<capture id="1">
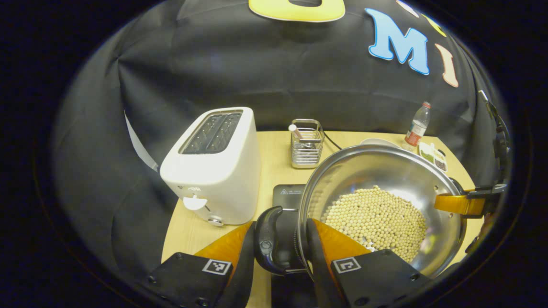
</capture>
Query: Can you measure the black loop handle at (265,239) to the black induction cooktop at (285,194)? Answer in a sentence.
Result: It comes to 6.7 inches.
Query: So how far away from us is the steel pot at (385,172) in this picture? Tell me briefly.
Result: Approximately 8.6 inches.
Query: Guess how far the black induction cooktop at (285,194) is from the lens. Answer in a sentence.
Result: The camera is 10.8 inches from the black induction cooktop at (285,194).
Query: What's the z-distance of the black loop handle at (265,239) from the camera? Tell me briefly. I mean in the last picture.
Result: Approximately 4.2 inches.
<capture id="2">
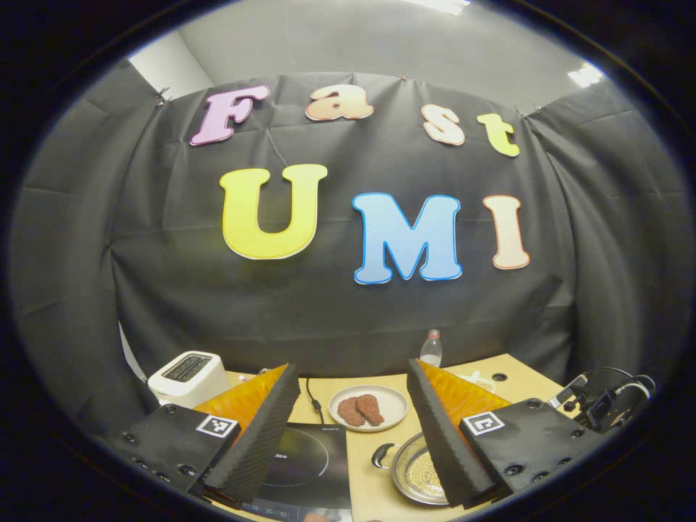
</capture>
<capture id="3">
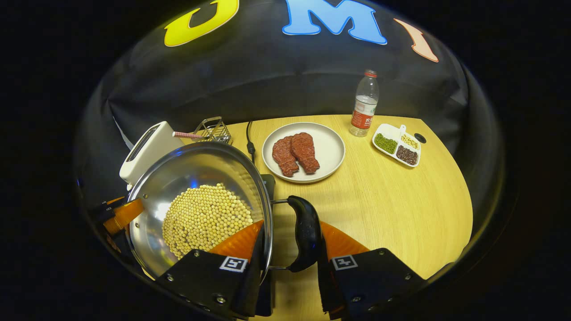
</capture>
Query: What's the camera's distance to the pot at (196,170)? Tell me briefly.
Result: Around 8.3 inches.
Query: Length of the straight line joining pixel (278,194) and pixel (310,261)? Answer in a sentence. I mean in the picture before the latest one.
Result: My estimate is 10.1 inches.
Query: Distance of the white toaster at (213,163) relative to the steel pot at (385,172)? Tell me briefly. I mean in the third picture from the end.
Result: About 11.1 inches.
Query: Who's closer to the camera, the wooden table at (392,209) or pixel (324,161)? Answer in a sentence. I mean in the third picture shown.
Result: That would be the wooden table at (392,209).
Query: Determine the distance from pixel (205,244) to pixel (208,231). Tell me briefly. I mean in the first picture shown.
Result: Around 1.4 inches, point to point.
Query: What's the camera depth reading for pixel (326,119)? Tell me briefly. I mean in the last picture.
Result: Around 18.6 inches.
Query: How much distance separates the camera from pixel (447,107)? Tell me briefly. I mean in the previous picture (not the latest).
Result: About 29.7 inches from the camera.
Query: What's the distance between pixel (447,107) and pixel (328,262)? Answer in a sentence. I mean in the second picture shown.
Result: I'd say 37.3 inches.
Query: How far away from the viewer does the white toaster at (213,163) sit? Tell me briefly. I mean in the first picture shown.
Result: 7.5 inches from the camera.
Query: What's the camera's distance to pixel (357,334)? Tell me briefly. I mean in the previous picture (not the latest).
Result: Estimated at 27.4 inches.
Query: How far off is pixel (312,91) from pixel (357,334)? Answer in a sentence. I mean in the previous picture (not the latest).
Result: I'd say 43.6 inches.
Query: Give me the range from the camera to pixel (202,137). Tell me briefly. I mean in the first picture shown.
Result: Roughly 9.9 inches from the viewpoint.
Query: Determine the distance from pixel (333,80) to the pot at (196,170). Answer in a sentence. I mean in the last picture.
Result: That's roughly 19.1 inches.
